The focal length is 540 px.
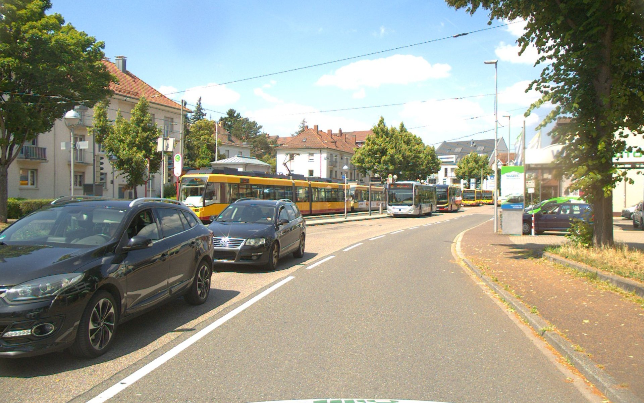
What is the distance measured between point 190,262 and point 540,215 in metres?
21.4

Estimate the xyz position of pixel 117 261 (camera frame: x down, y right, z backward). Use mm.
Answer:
(616, -2157, -5580)

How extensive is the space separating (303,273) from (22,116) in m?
20.5

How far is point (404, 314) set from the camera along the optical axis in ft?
24.0

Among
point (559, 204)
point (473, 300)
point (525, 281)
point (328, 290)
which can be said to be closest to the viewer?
point (473, 300)

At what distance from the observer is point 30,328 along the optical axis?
15.4ft

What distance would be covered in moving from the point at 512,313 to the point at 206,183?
27.2 meters

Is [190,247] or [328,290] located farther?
[328,290]

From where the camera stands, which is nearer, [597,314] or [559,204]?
[597,314]

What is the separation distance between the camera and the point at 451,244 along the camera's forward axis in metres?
19.6

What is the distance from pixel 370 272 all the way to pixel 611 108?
7102 millimetres

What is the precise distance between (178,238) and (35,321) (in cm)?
261

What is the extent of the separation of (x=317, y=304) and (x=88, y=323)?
3640mm

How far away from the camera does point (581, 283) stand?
31.7ft

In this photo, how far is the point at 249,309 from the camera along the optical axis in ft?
24.4

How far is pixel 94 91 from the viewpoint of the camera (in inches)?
1137

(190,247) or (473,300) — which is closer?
(190,247)

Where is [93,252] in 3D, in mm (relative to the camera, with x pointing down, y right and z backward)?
(510, -2308, -5352)

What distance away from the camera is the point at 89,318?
5044 mm

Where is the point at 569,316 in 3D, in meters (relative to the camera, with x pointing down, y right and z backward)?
(1.45, 3.12, -6.98)

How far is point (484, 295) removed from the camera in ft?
29.8

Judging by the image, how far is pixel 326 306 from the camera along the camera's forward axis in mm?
7765

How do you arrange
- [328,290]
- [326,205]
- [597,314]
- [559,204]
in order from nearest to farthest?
1. [597,314]
2. [328,290]
3. [559,204]
4. [326,205]
